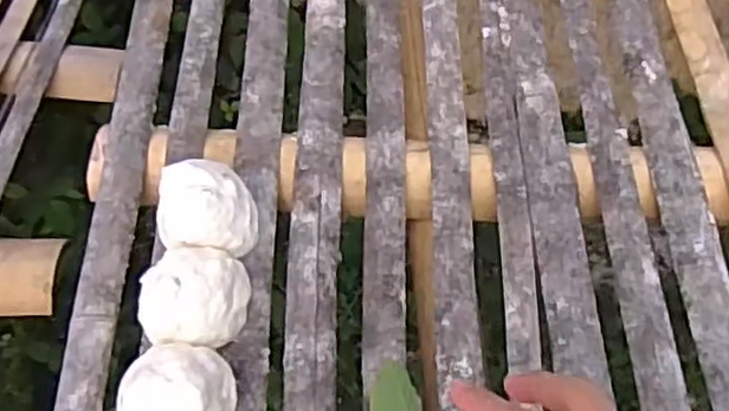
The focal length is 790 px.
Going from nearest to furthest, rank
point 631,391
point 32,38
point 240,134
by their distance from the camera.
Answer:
point 631,391 < point 240,134 < point 32,38

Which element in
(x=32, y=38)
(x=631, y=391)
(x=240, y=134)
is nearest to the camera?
(x=631, y=391)

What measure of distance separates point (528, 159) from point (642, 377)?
9.23 inches

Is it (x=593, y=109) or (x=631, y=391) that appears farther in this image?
(x=593, y=109)

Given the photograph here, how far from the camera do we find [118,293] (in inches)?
29.39

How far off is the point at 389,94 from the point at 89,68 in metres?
0.39

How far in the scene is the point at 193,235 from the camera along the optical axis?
0.71 metres

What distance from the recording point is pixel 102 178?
2.617 feet

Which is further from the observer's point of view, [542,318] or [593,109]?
[593,109]

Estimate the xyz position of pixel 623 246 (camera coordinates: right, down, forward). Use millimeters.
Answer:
(244, 37, 763)

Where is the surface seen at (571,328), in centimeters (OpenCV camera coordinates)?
(18.4, 10.8, 72.8)

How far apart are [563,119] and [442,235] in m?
0.19

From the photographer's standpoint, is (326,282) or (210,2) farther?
(210,2)

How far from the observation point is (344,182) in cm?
81.2

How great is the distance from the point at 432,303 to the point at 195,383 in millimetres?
240

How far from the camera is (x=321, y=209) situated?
780mm

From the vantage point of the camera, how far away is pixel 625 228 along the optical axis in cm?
77.5

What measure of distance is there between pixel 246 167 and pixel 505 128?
0.27 m

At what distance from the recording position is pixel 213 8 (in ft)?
2.92

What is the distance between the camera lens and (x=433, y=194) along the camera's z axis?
0.80m

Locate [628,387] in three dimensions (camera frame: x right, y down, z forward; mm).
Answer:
(226, 154, 703)

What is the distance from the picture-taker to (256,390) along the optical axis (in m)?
0.70

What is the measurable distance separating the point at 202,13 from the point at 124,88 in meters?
0.13
